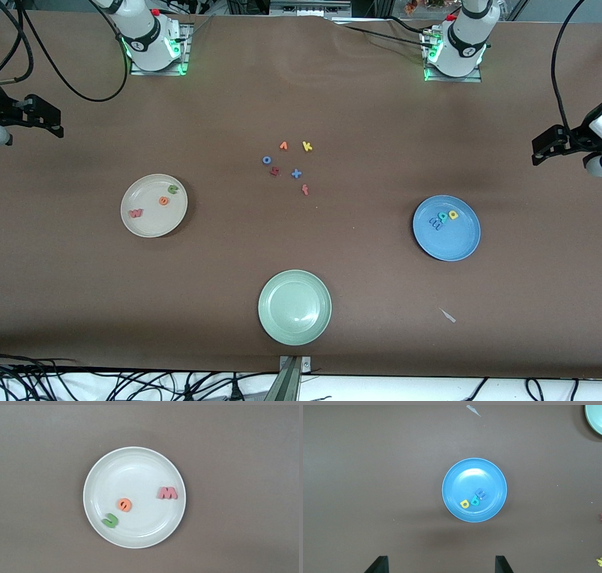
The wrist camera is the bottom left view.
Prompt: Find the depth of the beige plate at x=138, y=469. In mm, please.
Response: ~570 mm

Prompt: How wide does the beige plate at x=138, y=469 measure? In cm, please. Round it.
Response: ~20 cm

